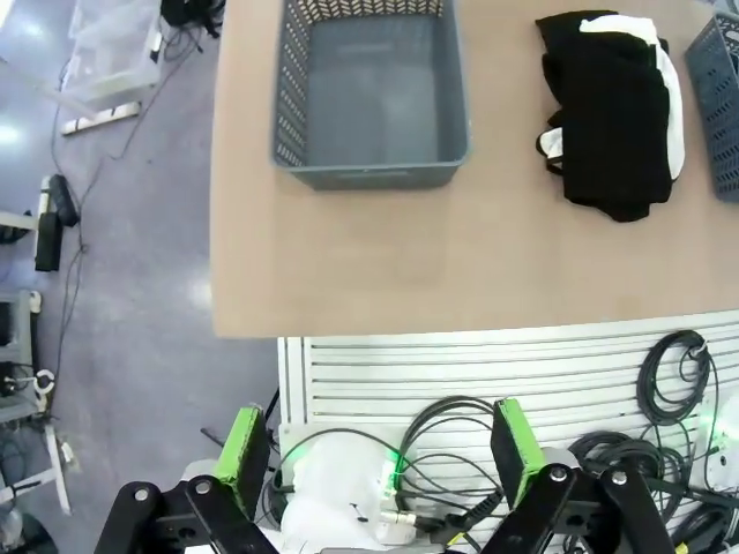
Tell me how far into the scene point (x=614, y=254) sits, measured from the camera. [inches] 20.3 inches
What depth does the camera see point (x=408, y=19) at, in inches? 21.6 inches
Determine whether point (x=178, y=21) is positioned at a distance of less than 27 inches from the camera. No
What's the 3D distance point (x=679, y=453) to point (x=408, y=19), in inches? 36.9 inches
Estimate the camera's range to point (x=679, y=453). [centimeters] 61.5 centimeters
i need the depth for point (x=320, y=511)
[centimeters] 45.3 centimeters
